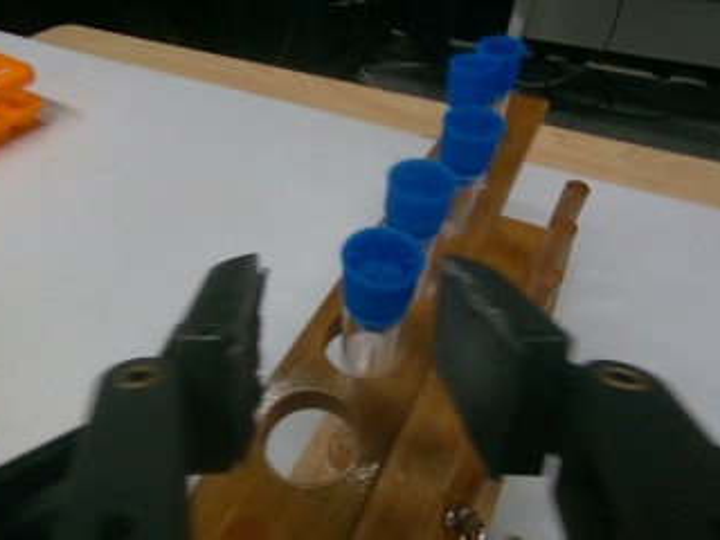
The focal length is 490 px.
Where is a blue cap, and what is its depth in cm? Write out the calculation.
Location: (383, 257)
Endpoints: (382, 228), (382, 329)
Size in the image = 329 - 228 = 101 px
Actual size: about 1.8 cm
Depth = focal length * actual size / size in the image = 490 * 1.8 / 101 = 8.7 cm
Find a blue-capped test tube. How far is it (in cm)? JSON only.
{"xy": [471, 133], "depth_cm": 14.0}
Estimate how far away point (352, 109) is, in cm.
44.6
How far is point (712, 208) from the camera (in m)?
0.33
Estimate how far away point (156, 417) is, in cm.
6.0
